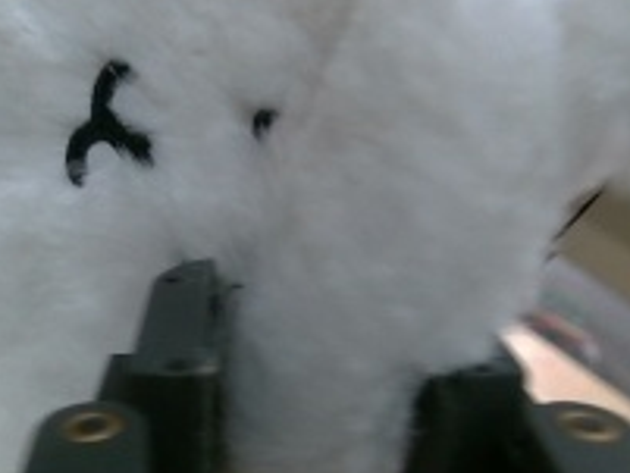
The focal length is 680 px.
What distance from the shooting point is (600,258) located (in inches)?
55.04

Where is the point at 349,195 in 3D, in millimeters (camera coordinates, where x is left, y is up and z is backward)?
(-4, 4, -77)

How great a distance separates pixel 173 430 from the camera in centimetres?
6.9

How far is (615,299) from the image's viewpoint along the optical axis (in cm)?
227.7

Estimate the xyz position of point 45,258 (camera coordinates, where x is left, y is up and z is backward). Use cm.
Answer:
(4.1, -0.3, -10.0)

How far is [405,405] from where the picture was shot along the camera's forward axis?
0.264 feet

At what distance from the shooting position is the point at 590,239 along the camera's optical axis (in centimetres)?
139.1

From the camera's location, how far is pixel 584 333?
1.991 metres

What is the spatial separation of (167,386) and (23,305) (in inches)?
1.73

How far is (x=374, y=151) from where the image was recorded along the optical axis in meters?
0.075

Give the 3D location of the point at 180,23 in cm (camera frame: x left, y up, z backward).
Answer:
(1.8, 2.9, -9.3)

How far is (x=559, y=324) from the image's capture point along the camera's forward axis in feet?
6.442

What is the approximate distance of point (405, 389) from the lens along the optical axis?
8.0 cm
